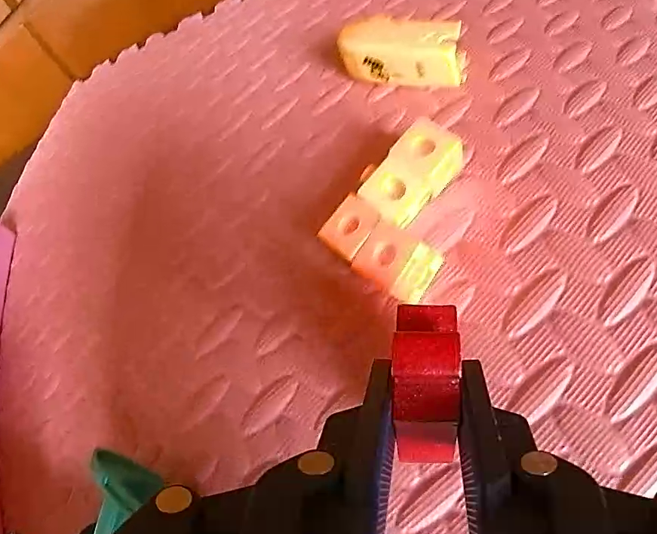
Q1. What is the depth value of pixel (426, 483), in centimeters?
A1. 13.0 centimeters from the camera.

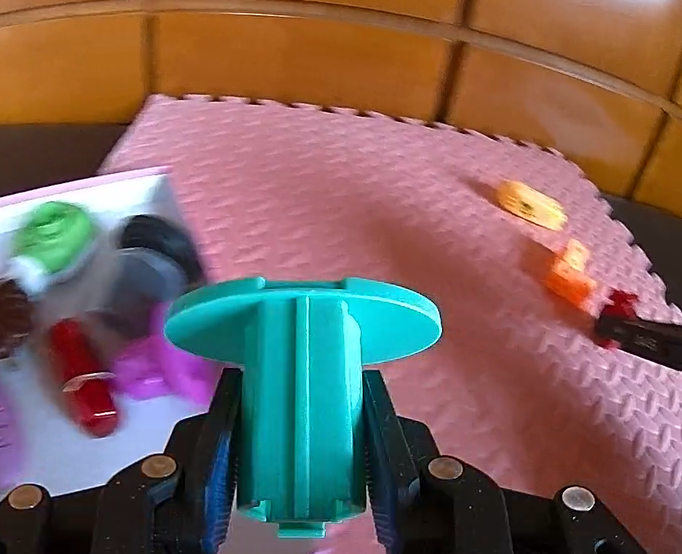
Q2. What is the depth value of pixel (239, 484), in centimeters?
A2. 8.6 centimeters from the camera.

